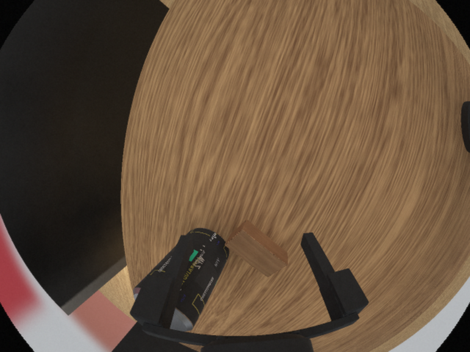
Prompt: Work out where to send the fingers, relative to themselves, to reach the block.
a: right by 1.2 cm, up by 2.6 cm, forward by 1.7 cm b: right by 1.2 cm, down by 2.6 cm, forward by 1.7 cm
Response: b: right by 1.2 cm, down by 2.6 cm, forward by 1.7 cm

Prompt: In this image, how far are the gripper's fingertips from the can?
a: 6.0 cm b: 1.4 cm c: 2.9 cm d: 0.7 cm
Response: a: 6.0 cm

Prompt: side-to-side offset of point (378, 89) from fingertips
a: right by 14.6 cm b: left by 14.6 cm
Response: a: right by 14.6 cm

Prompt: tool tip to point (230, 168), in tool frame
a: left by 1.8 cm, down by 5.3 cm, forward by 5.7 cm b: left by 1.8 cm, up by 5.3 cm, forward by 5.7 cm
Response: b: left by 1.8 cm, up by 5.3 cm, forward by 5.7 cm

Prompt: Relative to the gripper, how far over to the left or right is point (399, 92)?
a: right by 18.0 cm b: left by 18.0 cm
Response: a: right by 18.0 cm

